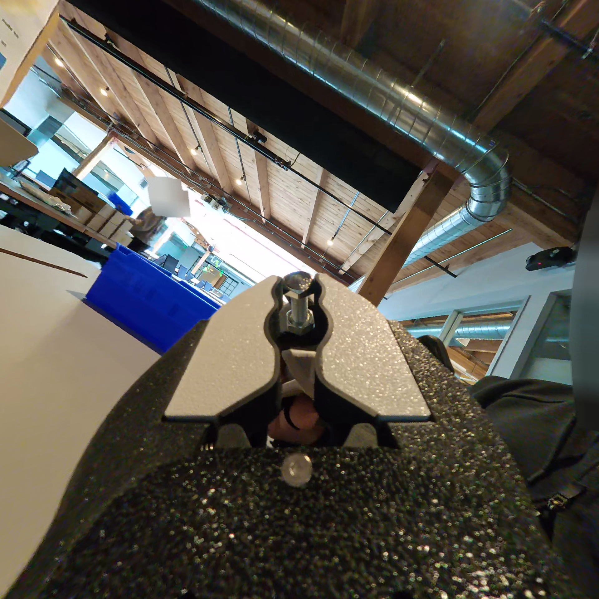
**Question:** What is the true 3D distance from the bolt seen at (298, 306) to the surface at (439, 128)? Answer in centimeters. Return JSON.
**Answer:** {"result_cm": 219.4}

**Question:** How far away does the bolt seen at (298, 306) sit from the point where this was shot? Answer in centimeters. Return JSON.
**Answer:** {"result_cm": 14.4}

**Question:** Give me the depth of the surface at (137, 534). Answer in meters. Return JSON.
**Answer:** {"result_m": 0.042}

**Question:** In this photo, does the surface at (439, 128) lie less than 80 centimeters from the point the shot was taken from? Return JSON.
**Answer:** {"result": false}

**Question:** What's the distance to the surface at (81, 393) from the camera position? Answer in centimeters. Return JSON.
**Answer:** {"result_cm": 20.1}

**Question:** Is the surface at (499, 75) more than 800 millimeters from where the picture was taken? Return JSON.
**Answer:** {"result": true}

